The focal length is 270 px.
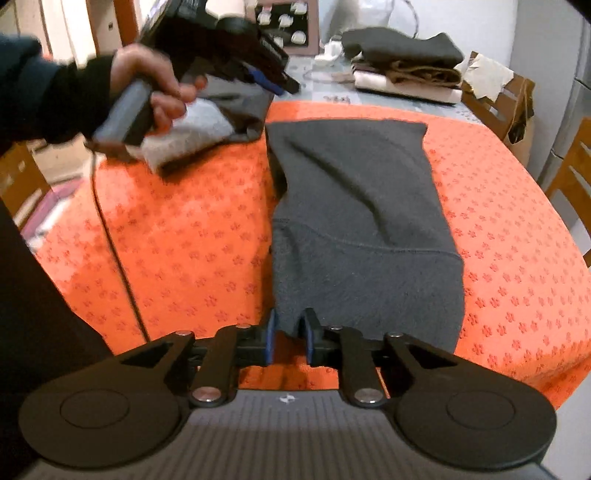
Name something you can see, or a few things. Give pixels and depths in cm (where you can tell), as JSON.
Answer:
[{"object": "dark grey garment", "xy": [365, 221], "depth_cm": 21.7}, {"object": "orange patterned cloth", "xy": [177, 240], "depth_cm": 27.8}, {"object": "brown paper bag", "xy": [520, 110]}, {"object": "thin cable", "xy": [106, 230]}]

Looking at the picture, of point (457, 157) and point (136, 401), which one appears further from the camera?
point (457, 157)

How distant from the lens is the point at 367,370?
0.218 feet

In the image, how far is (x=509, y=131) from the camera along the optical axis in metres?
0.705

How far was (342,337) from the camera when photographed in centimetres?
8.7

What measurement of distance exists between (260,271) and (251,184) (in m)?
0.132

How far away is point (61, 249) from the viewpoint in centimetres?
28.0

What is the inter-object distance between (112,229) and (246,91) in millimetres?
285

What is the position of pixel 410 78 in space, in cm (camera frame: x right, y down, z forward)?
(27.4, -38.7, 49.0)

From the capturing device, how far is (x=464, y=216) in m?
0.285

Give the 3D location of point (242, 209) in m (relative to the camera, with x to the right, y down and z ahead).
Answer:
(-0.052, -0.045, 0.302)

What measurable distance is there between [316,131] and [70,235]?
14.11 inches

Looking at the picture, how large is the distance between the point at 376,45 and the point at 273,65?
0.409 metres

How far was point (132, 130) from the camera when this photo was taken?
7.24 inches

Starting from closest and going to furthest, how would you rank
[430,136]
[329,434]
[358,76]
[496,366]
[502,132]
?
1. [329,434]
2. [496,366]
3. [430,136]
4. [358,76]
5. [502,132]

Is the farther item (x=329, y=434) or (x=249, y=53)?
(x=249, y=53)

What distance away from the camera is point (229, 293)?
0.234 m

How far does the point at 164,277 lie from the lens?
24.7 cm
